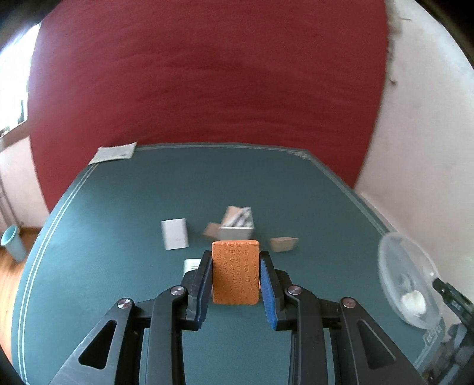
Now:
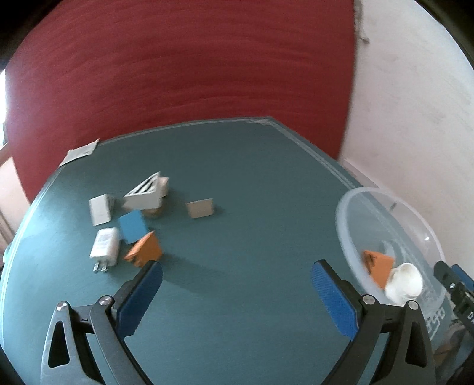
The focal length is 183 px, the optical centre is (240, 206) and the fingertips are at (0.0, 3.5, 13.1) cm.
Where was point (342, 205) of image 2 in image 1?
[381, 248]
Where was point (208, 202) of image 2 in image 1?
[293, 241]
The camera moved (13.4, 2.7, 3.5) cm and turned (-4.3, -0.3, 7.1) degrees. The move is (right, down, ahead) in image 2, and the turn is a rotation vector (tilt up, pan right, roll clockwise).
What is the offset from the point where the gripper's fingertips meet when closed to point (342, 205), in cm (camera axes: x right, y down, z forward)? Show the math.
Same point in image 1: (381, 248)
Lens distortion: too large to triangulate
Depth: about 23.1 cm
Right of the camera: about 14.5 cm
Down from the camera: about -0.1 cm
Offset = (right, down, depth) - fingertips = (14.5, -0.1, 23.1) - (0.0, 3.5, 13.1) = (14.5, -3.6, 10.0) cm
Between the fingers? no
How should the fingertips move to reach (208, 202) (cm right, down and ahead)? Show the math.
Same point in image 1: (293, 241)
Lens distortion: small
Corrected for the turn = (293, 241) rotated by (4.3, 0.3, -7.1) degrees = (297, 220)
Parallax in x = 297 - 208 = 89 px
Pixels from centre = 297 - 240 = 57 px
Depth = (focal length * move right - pixels from centre * move ahead) / parallax = (183 * 13.4 - 57 * 3.5) / 89 = (2452.2 - 199.5) / 89 = 2252.7 / 89 = 25.3 cm
Right of the camera = (x - centre x) * depth / focal length = (208 - 240) * 25.3 / 183 = -4.4 cm
Down from the camera = (y - centre y) * depth / focal length = (202 - 206) * 25.3 / 183 = -0.6 cm
Offset = (right, down, depth) - fingertips = (-4.4, -0.6, 25.3) - (0.0, 3.5, 13.1) = (-4.4, -4.1, 12.2) cm
Between the fingers? no
